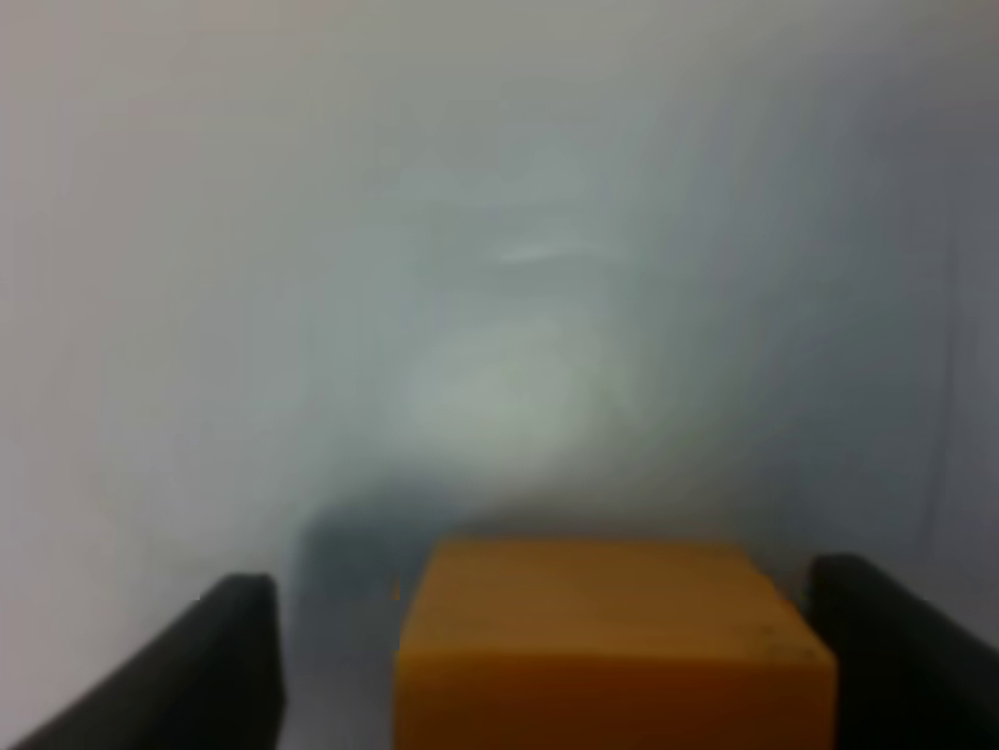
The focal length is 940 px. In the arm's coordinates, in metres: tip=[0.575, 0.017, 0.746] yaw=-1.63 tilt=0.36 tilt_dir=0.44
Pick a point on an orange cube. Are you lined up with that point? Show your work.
Orange cube: pixel (609, 647)
Spot straight below the gripper: (532, 622)
Offset right in the picture ≈ 0.012 m
Offset up in the picture ≈ 0.009 m (measured in the arm's xy plane; from this camera angle, the point appears below the landing spot)
Picture right, in the arm's axes = (cos(yaw), sin(yaw)) = (cos(-1.63), sin(-1.63)) = (-0.059, -0.998)
Picture up, in the arm's axes = (-sin(yaw), cos(yaw)) = (0.998, -0.059)
Move = offset right · picture right + offset up · picture up = 0.012 · (-0.059, -0.998) + 0.009 · (0.998, -0.059) = (0.008, -0.013) m
Target = tip + move = (0.575, 0.017) + (0.008, -0.013) = (0.583, 0.004) m
Length of the move = √(0.008² + (-0.013)²) = 0.015 m
Lined up (within 0.02 m)? 0.015 < 0.02, so yes
